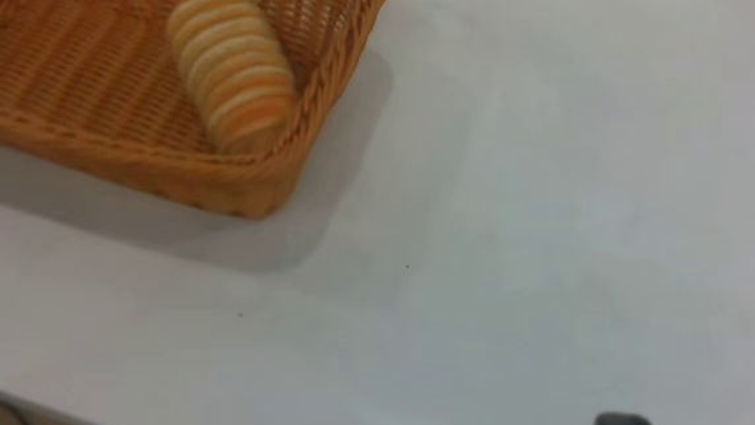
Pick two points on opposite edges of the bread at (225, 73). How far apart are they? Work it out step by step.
Physical span ≈ 6.5 cm
Opposite edges: (186, 93), (280, 46)
Span in the image = √((280 - 186)² + (93 - 46)²) = 105 px
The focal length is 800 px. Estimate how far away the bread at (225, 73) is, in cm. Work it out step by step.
Distance from the camera = focal length × physical span / span in the image = 800 × 6.5 / 105 = 49.5 cm
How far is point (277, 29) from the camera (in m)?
0.547
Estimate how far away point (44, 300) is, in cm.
45.8
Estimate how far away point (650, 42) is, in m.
0.604
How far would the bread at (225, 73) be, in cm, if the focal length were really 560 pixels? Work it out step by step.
Distance from the camera = focal length × physical span / span in the image = 560 × 6.5 / 105 = 34.7 cm
